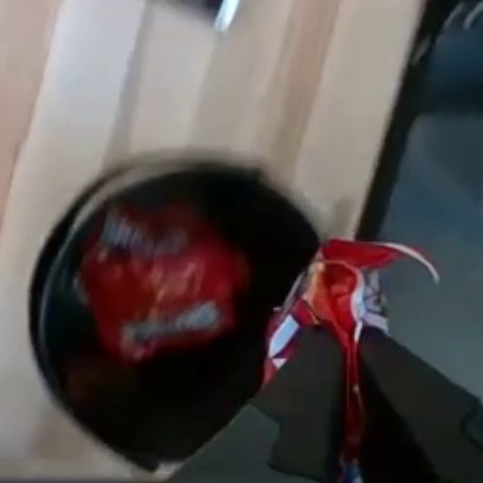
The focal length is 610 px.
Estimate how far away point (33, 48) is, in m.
0.337
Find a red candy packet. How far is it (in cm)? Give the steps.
Pixel: (161, 268)
Edges: (85, 296), (241, 253)
Size in the image = sqrt((241 - 85)^2 + (296 - 253)^2) = 162 px
Real size: about 9.3 cm
Depth = focal length * real size / size in the image = 610 * 9.3 / 162 = 35.0 cm
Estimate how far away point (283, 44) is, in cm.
40.1
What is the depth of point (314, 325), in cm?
10.6
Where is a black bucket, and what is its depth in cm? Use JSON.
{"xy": [157, 406], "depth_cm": 32.1}
